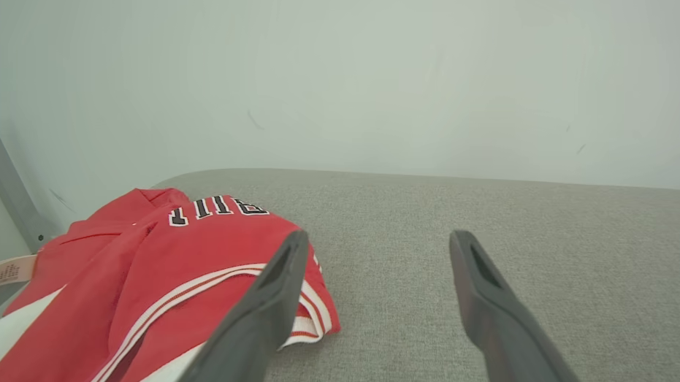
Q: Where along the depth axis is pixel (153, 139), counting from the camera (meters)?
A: 0.661 meters
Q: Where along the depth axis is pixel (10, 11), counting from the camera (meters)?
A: 0.596 meters
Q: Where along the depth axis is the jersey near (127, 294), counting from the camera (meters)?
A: 0.227 meters
